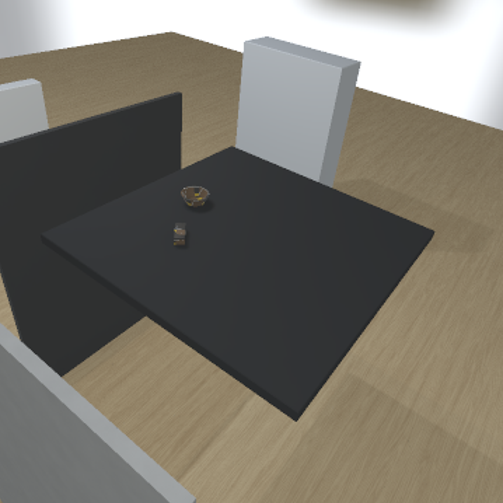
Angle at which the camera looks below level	38°
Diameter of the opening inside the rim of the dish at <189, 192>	7.5 centimeters
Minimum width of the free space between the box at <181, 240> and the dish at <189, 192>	10.1 centimeters
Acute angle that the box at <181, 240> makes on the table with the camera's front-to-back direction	9°
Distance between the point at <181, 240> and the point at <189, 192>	23.5 centimeters
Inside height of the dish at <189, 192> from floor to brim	2.6 centimeters
